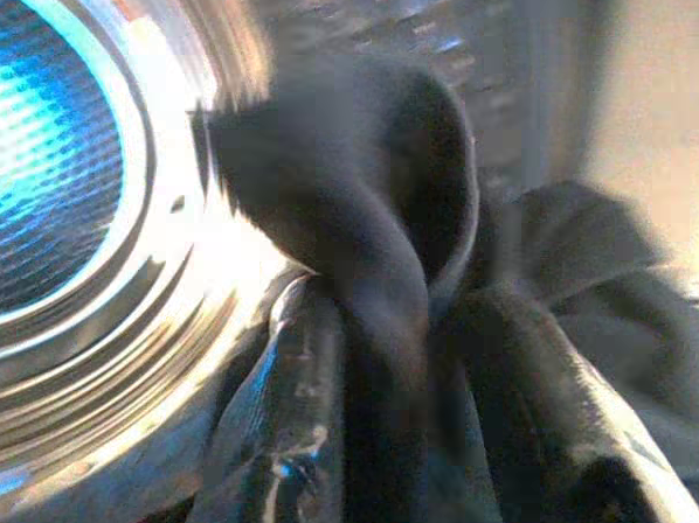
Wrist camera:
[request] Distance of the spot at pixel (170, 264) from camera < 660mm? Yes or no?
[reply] Yes.
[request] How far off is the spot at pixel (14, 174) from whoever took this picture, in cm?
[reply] 43.5
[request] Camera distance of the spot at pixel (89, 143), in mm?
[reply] 456
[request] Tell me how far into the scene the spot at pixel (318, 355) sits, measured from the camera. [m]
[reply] 0.068
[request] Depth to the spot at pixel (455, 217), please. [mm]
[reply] 88
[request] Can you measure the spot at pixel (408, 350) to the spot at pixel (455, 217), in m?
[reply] 0.026
